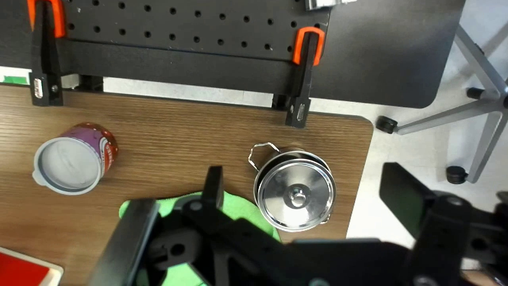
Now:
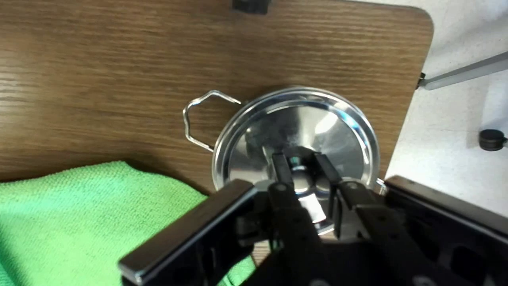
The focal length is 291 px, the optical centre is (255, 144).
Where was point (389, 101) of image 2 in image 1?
[354, 159]
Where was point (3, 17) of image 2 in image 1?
[177, 122]
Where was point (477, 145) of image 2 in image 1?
[445, 179]
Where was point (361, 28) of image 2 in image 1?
[339, 127]
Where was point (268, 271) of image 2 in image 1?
on the gripper
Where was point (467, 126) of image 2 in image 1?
[435, 163]
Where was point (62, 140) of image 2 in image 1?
[189, 177]
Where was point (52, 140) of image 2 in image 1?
[184, 178]
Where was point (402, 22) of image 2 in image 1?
[358, 124]
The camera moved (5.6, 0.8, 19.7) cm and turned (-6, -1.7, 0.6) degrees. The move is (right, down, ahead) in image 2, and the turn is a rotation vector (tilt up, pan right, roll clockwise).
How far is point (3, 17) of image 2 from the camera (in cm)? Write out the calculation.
In image 1: (177, 122)
Lens distortion: small
Without the rotation = (177, 122) rotated by (6, 1.7, -0.6) degrees = (185, 92)
Parallax in x = 185 - 3 = 182 px
Pixels from centre = 185 - 255 = -70 px
Depth = (focal length · move right - pixels from centre · move ahead) / parallax = (291 · 5.6 - (-70) · 19.7) / 182 = (1629.6 - (-1379)) / 182 = 3008.6 / 182 = 16.5 cm
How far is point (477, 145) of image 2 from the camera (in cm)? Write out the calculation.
In image 1: (445, 179)
Lens distortion: small
Without the rotation = (445, 179) rotated by (6, 1.7, -0.6) degrees = (456, 147)
Parallax in x = 456 - 477 = -21 px
Pixels from centre = 456 - 255 = 201 px
Depth = (focal length · move right - pixels from centre · move ahead) / parallax = (291 · 5.6 - 201 · 19.7) / (-21) = (1629.6 - 3959.7) / (-21) = -2330.1 / (-21) = 111.0 cm
